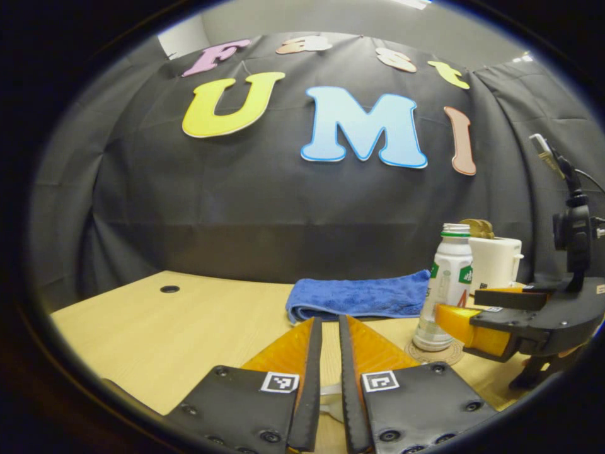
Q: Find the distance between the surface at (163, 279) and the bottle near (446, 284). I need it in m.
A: approx. 0.733 m
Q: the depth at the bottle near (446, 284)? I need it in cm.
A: approx. 19.3 cm
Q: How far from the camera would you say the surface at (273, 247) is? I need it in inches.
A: approx. 23.6 in
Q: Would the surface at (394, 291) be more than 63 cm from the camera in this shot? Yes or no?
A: no
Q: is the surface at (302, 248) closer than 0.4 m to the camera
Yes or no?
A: no
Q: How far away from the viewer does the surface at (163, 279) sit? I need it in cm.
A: approx. 53.7 cm
